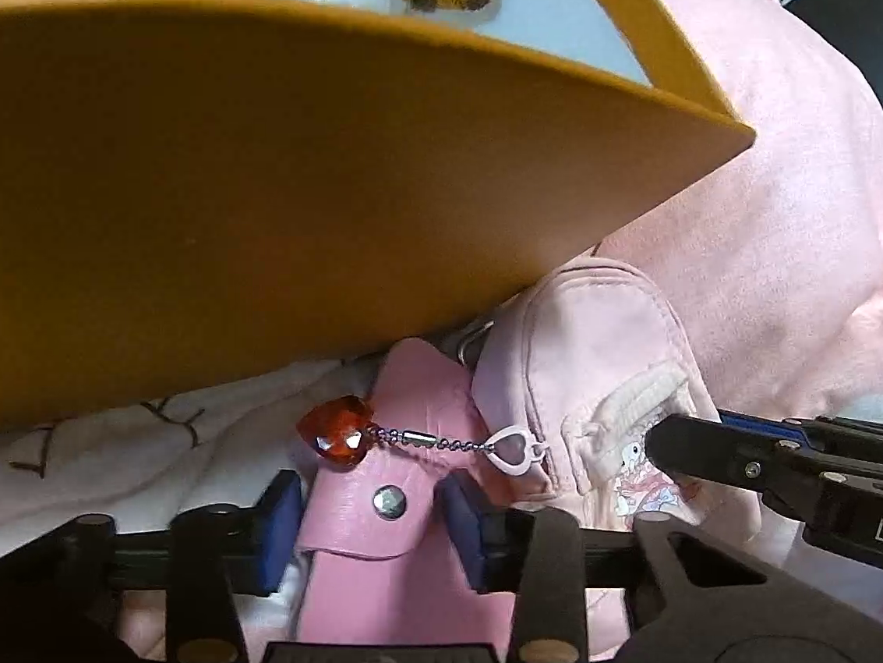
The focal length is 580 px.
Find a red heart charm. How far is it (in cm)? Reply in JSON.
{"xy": [336, 428], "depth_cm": 13.9}
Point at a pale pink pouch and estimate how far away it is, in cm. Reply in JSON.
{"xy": [383, 583], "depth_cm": 13.0}
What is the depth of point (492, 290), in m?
0.154
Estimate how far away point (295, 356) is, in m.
0.145
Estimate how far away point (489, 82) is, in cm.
6.1
